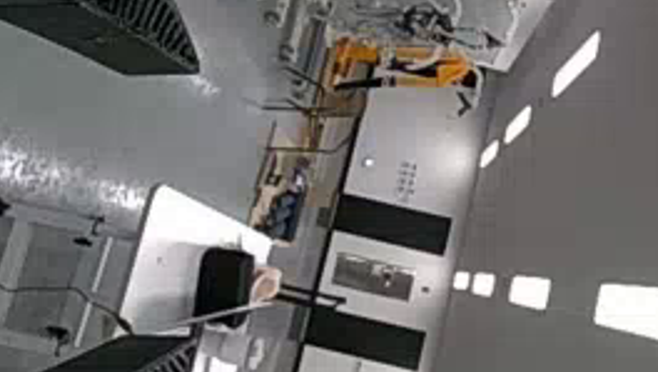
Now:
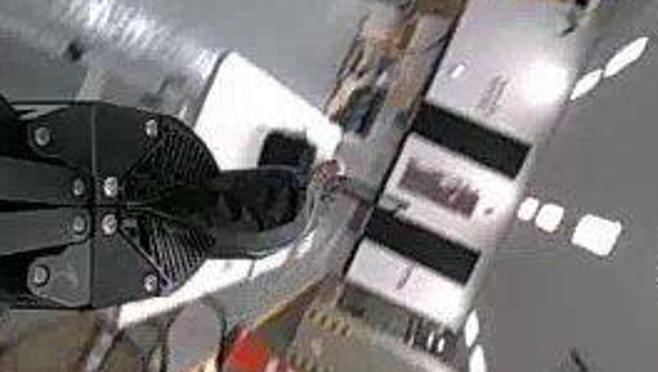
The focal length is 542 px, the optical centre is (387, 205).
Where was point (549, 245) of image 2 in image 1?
[489, 311]
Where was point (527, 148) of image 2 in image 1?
[448, 223]
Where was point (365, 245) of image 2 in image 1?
[308, 349]
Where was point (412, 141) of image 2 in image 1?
[337, 236]
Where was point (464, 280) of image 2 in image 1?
[415, 365]
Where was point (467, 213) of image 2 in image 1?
[404, 296]
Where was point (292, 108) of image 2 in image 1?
[224, 225]
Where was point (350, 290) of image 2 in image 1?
out of view
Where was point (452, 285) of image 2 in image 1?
out of view
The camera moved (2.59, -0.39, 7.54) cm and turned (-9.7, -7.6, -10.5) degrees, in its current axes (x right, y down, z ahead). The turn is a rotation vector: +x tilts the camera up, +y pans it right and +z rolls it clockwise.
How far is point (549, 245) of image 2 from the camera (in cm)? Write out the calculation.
Same point in image 1: (489, 311)
Lens distortion: small
Corrected for the turn = (489, 311) rotated by (9.7, 7.6, 10.5) degrees = (549, 244)
Shift in y = 244 − 245 = -1 px, too small to triangulate
Depth by eye ≈ 672.6 cm
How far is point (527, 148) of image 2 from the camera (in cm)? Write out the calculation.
Same point in image 1: (448, 223)
Lens distortion: small
Corrected for the turn = (448, 223) rotated by (9.7, 7.6, 10.5) degrees = (527, 148)
Shift in x = 527 − 527 = 0 px, too small to triangulate
Depth by eye ≈ 1007.3 cm
